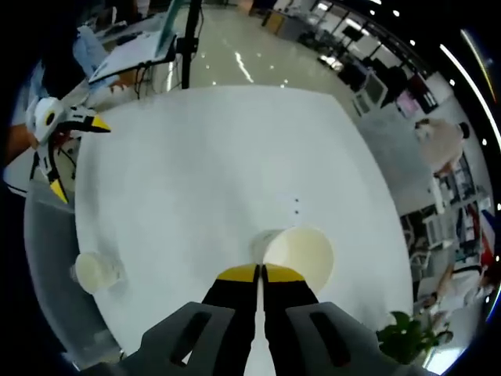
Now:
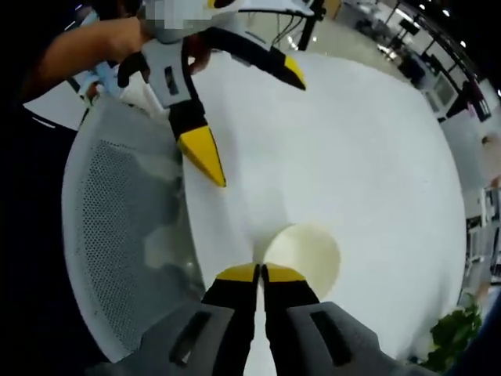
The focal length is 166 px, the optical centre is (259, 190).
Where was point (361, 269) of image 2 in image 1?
[183, 291]
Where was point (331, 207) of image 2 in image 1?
[147, 240]
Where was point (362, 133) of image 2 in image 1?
[190, 169]
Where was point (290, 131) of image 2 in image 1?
[124, 183]
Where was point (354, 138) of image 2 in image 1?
[178, 176]
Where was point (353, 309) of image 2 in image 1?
hidden
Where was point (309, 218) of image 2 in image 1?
[131, 248]
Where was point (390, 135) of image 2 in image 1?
[235, 160]
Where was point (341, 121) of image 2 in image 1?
[170, 162]
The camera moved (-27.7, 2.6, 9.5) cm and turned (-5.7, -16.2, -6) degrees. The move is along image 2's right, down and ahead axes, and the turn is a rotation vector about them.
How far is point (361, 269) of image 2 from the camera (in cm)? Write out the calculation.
Same point in image 1: (183, 291)
Lens distortion: too large to triangulate
Depth by eye ≈ 23.4 cm
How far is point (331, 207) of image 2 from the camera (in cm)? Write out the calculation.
Same point in image 1: (147, 240)
Lens distortion: too large to triangulate
Depth by eye ≈ 25.5 cm
